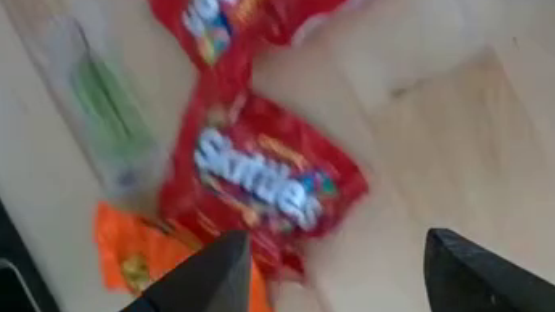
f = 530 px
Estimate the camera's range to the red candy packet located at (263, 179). The red candy packet located at (263, 179) sits about 178 millimeters away.
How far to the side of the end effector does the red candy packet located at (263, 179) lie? About 24 millimeters left.
